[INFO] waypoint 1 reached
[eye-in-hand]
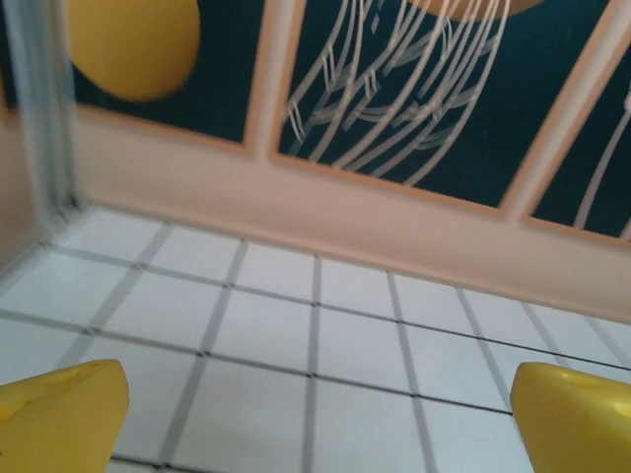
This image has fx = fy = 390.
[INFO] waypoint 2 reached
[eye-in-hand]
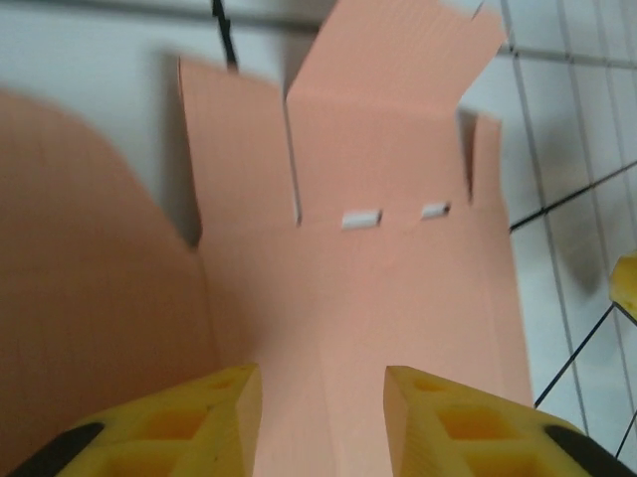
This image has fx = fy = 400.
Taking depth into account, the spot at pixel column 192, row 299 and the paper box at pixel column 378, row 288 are 71 mm apart.
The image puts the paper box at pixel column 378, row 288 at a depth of 148 mm.
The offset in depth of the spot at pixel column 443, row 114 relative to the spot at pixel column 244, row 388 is 106 mm.
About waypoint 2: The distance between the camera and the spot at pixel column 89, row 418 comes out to 66 mm.
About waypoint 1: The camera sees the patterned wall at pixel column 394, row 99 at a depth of 461 mm.
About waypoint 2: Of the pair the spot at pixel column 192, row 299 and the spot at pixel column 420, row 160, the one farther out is the spot at pixel column 420, row 160.
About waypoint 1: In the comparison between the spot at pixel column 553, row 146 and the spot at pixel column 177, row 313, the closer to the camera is the spot at pixel column 177, row 313.
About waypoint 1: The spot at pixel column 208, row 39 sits 439 mm from the camera.
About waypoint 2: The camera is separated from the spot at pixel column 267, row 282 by 118 mm.
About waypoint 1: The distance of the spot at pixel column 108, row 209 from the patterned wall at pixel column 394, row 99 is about 387 mm.
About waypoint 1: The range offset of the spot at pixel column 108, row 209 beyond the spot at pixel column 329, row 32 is 76 mm.
